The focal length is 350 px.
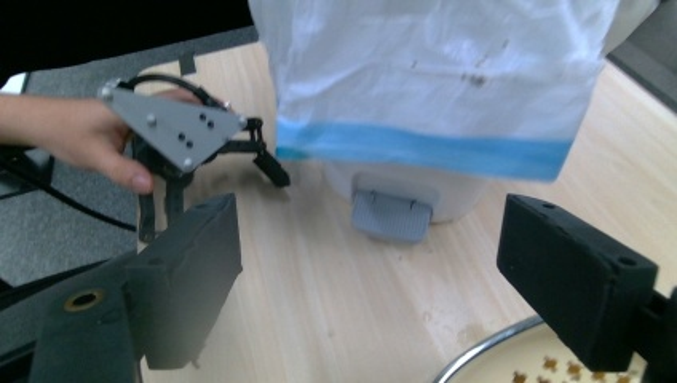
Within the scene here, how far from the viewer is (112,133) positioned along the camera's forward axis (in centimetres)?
27.4

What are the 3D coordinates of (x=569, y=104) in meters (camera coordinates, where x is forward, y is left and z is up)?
(0.134, -0.090, 0.034)

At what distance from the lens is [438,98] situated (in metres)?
0.156

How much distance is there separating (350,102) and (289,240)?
184 millimetres

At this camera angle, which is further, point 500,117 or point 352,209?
point 352,209

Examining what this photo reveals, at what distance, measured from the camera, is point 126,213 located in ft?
3.699

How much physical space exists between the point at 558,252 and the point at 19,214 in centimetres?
152.8

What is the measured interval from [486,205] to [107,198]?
4.038ft

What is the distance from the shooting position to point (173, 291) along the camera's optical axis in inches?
2.49

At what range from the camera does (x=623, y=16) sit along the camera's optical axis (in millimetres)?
151

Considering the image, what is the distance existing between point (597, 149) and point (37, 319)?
2.040ft

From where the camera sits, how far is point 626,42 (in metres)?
1.472

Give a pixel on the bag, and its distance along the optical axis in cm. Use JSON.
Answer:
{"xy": [436, 88], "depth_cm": 15.5}

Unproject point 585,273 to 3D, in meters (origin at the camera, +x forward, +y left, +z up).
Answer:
(0.068, -0.049, -0.016)

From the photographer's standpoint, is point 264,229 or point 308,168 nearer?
point 264,229

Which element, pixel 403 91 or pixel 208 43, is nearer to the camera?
pixel 403 91

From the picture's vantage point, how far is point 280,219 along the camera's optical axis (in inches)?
13.44

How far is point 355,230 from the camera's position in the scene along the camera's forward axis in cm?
33.2
